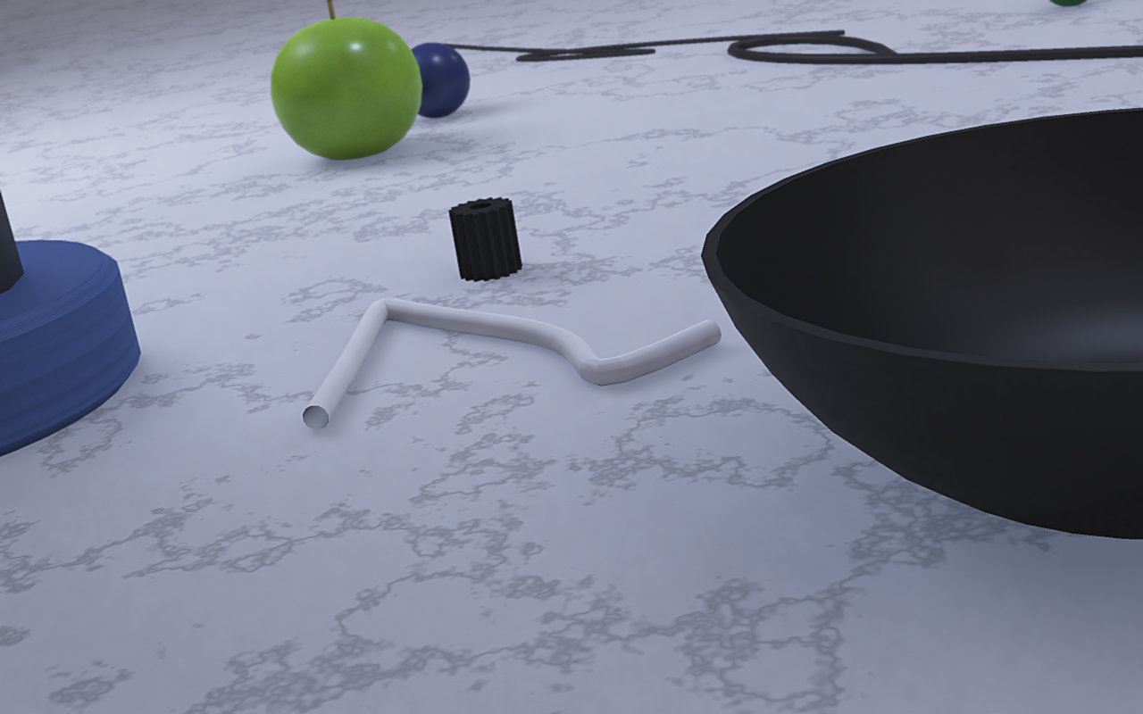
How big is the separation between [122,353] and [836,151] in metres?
0.295

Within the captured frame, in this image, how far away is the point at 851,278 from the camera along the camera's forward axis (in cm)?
34.0

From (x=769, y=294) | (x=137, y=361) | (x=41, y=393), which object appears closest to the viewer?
(x=769, y=294)

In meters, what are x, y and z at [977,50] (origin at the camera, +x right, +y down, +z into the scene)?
(0.207, -0.156, 0.743)

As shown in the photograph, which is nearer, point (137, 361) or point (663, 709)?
point (663, 709)

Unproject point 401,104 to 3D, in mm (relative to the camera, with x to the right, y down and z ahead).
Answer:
(-80, -118, 684)

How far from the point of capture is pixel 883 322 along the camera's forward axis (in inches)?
13.27

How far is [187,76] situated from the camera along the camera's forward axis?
1.109 meters

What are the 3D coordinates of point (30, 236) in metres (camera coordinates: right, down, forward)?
(-0.241, -0.054, 0.650)

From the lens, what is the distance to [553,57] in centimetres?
91.3

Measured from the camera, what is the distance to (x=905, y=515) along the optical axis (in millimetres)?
288

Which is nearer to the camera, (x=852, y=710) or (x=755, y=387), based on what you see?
(x=852, y=710)

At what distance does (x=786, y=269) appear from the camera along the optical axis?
326mm

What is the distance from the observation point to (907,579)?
265 mm

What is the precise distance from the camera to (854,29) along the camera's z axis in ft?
2.824

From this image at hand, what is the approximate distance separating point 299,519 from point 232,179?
0.410 m

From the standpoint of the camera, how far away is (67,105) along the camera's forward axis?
1.049m

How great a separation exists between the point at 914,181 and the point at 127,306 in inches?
9.26

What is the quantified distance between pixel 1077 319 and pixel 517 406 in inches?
5.43

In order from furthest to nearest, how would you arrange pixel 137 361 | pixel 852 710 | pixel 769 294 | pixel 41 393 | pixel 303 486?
1. pixel 137 361
2. pixel 41 393
3. pixel 303 486
4. pixel 769 294
5. pixel 852 710

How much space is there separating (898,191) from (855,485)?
8.6cm

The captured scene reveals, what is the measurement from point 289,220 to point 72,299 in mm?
204
